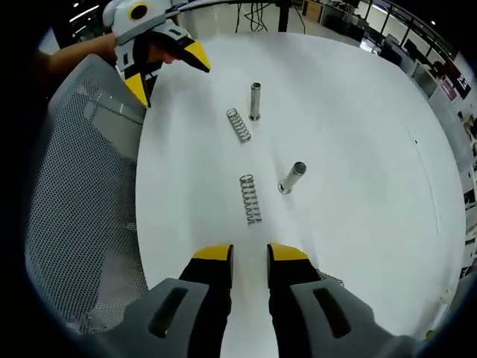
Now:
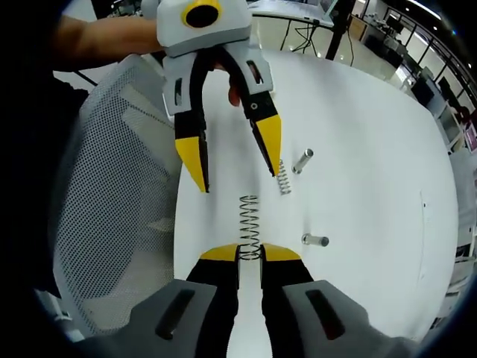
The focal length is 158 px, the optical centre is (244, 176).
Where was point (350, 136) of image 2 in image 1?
[310, 82]
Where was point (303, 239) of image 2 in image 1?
[280, 188]
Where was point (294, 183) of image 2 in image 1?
[254, 129]
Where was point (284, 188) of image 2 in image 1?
[243, 136]
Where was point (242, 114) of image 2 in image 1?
[193, 86]
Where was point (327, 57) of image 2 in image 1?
[279, 31]
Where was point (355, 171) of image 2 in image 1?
[324, 110]
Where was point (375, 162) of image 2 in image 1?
[345, 102]
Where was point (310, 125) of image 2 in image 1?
[263, 79]
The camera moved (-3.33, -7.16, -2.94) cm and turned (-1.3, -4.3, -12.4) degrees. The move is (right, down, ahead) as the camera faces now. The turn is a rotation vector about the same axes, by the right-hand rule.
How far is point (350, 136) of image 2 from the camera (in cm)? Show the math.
In image 1: (310, 82)
Lens distortion: too large to triangulate
Estimated depth ≈ 26.1 cm
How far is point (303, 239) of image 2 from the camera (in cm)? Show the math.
In image 1: (280, 188)
Lens distortion: too large to triangulate
Estimated depth ≈ 20.1 cm
